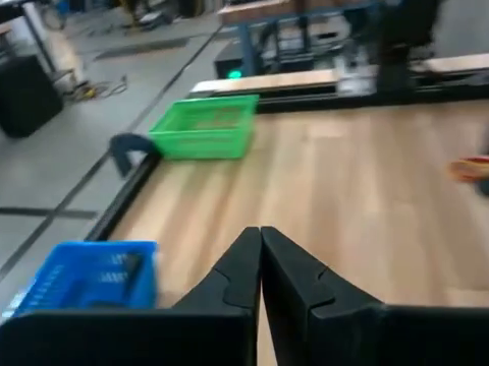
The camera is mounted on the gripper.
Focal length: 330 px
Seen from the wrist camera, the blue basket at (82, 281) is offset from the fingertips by 16.9 centimeters to the left.
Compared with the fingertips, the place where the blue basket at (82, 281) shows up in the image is lower.
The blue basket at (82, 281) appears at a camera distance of 34.6 centimeters.
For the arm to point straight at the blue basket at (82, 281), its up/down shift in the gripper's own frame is 15.7 centimeters down.
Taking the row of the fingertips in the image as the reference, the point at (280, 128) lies above it.
